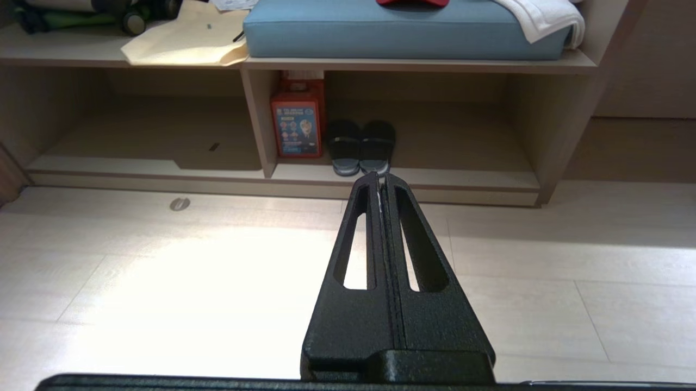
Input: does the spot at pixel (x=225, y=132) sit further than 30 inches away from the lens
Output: Yes
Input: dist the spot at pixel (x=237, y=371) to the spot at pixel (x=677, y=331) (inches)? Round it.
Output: 37
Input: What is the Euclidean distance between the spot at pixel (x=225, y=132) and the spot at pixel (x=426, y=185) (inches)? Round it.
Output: 28
